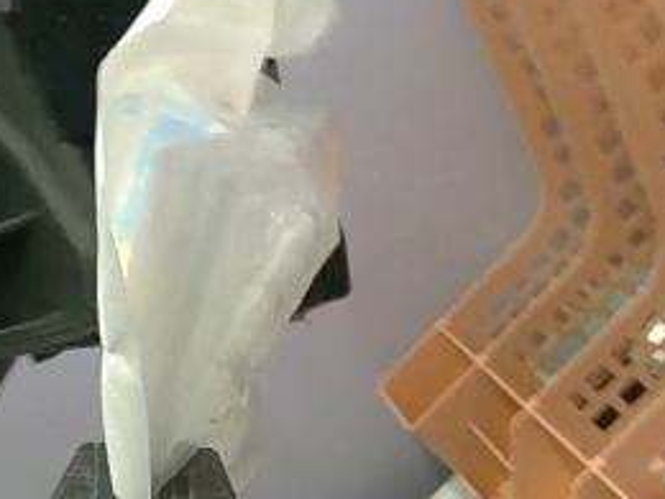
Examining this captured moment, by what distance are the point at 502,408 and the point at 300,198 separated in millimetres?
538

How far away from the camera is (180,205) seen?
125mm

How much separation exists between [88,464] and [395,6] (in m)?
0.612

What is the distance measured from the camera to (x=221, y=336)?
12.7 centimetres

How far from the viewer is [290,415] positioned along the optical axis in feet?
2.501

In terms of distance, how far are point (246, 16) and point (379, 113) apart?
58.6 centimetres

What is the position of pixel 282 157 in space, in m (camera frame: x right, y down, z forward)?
(-0.007, -0.012, 0.133)

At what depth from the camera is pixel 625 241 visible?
0.654 meters

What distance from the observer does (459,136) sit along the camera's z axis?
2.410 ft

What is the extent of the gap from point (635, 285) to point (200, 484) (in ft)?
1.900

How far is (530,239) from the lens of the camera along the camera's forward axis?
0.721 m

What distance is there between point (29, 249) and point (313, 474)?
609mm

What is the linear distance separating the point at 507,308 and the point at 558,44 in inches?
7.50

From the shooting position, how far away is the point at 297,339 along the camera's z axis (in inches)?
29.44

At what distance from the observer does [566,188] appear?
71.7cm

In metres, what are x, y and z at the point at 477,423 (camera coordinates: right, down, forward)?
(0.091, 0.111, 0.652)

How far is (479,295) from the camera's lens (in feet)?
2.369

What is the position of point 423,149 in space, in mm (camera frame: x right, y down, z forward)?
(61, -69, 732)
